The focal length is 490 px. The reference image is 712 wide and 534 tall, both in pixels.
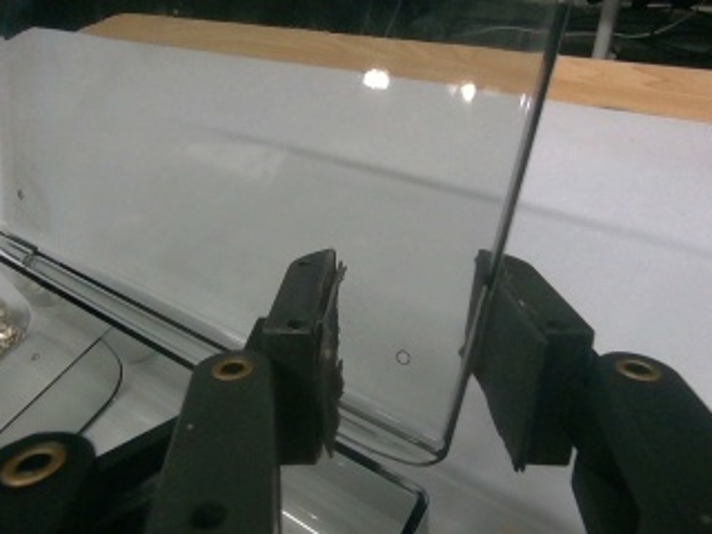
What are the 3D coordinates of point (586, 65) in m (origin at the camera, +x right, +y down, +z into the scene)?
(0.158, -0.138, 0.329)

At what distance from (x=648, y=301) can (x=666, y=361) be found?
25 mm

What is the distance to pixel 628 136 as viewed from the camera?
9.36 inches

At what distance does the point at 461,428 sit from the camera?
0.487ft

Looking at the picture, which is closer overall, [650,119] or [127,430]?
[127,430]

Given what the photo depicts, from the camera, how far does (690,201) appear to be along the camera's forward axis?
0.20 meters

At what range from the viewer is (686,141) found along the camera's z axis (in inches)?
9.01

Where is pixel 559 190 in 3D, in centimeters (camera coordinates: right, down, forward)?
(9.2, -3.5, 21.8)

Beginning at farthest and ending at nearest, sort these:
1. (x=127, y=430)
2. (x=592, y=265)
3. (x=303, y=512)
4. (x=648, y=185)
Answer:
(x=648, y=185), (x=592, y=265), (x=127, y=430), (x=303, y=512)

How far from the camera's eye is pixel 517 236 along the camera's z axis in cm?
20.1

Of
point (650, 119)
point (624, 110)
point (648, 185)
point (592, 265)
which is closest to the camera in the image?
point (592, 265)

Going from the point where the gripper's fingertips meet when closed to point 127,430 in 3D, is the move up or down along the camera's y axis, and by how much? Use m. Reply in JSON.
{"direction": "down", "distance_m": 0.049}

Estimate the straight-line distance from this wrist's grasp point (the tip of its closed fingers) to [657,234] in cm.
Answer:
13.7

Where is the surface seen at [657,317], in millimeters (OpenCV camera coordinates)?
(104, 17, 166)

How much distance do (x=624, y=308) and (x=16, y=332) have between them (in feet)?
0.78

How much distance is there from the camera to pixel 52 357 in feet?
0.63

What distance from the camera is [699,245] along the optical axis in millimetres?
185

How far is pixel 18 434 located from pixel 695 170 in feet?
0.96

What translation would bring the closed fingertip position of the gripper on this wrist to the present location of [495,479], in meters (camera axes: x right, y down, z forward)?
(0.031, 0.055, 0.026)

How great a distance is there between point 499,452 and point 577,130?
17.7 cm

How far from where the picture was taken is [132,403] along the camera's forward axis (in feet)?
0.56

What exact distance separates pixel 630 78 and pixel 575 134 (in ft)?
0.35

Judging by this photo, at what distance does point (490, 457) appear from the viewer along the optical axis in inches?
5.60

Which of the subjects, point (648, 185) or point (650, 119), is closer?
point (648, 185)

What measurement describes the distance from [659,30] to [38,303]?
6.267 feet

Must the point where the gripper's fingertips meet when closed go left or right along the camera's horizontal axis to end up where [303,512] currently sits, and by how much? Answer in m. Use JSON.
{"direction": "left", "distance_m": 0.024}

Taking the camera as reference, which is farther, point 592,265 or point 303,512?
point 592,265
